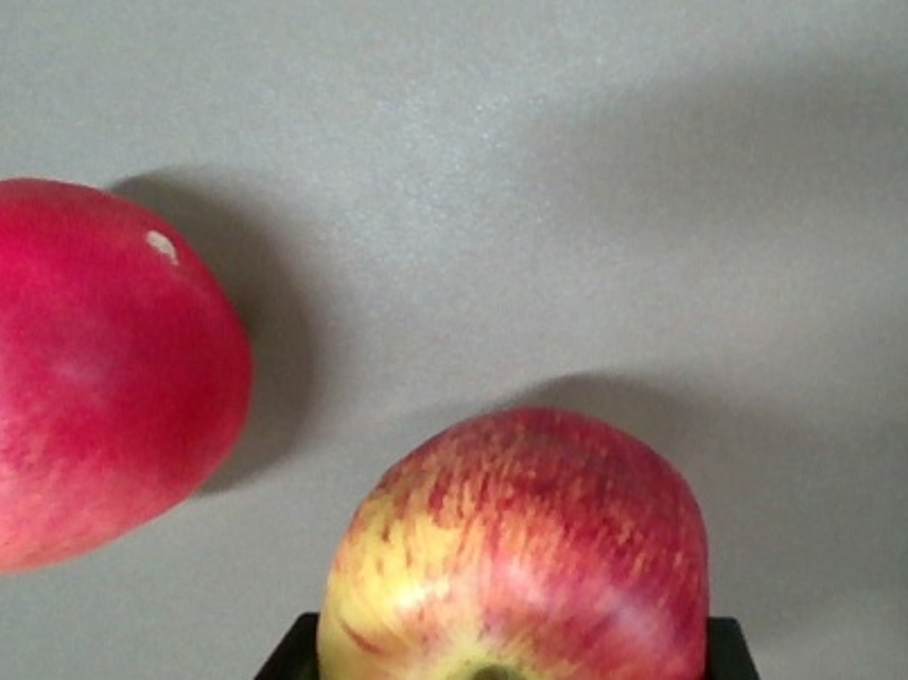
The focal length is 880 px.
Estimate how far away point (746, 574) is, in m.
0.200
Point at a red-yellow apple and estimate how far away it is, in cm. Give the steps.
Location: (511, 622)
Edge pixels: (319, 625), (703, 643)
Span in pixels = √((703 - 319)² + (643 - 625)²) = 384 px
Actual span ≈ 6.1 cm
Distance from the camera = focal length · actual span / span in pixels = 880 · 6.1 / 384 = 14.0 cm
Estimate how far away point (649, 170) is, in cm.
18.3
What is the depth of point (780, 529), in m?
0.196
